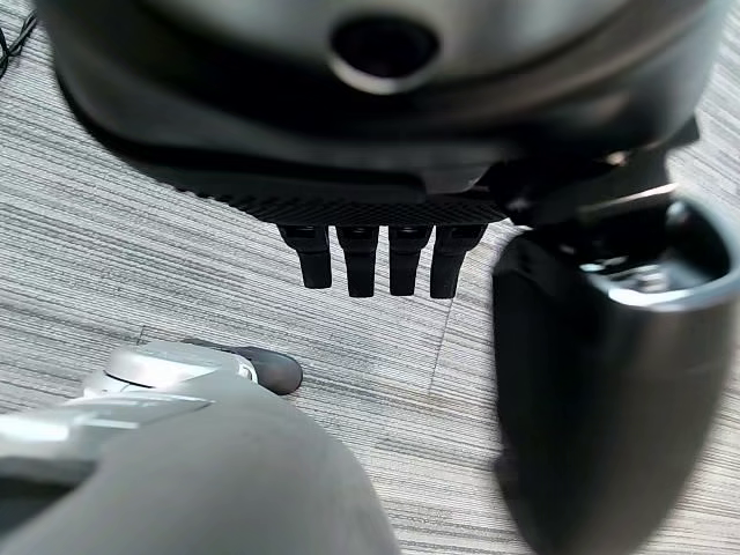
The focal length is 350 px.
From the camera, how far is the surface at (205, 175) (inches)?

Around 2.4 inches.

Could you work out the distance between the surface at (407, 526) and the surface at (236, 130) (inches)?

~27.6 inches

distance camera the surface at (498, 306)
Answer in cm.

8.3 centimetres, roughly.

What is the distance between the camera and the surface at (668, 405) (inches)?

The surface at (668, 405) sits about 2.8 inches away.

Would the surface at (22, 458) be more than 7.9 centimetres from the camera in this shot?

yes

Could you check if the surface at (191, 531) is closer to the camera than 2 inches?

no

